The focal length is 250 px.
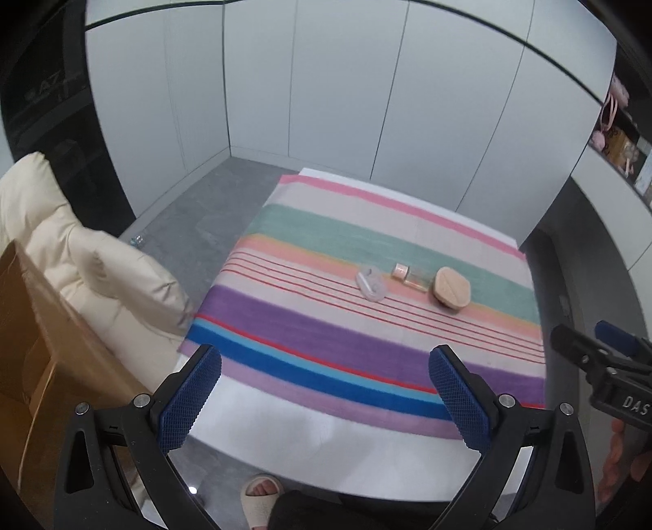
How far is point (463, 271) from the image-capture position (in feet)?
1.318

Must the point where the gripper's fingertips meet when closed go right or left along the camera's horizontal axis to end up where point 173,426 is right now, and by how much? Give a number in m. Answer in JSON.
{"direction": "left", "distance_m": 0.050}

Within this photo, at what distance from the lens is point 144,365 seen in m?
0.296

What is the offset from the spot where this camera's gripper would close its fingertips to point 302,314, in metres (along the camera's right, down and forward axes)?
(-0.028, 0.017, 0.195)

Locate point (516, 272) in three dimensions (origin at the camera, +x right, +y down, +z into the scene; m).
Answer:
(0.411, -0.007, 0.419)

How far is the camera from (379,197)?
0.496m

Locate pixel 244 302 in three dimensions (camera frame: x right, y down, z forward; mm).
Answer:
(-108, 36, 327)

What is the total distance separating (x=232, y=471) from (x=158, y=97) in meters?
1.428

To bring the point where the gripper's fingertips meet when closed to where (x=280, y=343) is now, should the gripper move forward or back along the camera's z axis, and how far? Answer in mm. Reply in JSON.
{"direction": "forward", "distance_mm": 169}

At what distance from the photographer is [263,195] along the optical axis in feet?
3.913

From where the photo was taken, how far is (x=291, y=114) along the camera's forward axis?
1.074 m

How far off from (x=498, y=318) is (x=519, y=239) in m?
1.054

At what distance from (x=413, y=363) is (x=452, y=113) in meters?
1.011

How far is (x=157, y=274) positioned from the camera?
0.273 m

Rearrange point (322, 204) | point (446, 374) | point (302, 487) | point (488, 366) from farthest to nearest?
point (302, 487), point (322, 204), point (488, 366), point (446, 374)

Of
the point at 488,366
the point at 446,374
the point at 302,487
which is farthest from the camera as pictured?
the point at 302,487

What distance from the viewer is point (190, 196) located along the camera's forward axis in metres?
1.159

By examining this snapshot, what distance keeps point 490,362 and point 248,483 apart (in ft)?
2.181

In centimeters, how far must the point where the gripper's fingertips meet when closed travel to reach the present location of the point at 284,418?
17.7

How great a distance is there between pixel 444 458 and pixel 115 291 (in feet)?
1.785

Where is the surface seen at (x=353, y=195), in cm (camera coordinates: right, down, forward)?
(6.1, -16.4, 49.1)

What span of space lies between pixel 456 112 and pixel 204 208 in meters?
1.235

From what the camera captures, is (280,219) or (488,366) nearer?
(488,366)

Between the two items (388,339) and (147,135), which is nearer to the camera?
(388,339)

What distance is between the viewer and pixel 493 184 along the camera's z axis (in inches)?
36.16

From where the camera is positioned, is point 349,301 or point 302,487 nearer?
point 349,301

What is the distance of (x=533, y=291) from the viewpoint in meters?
0.394
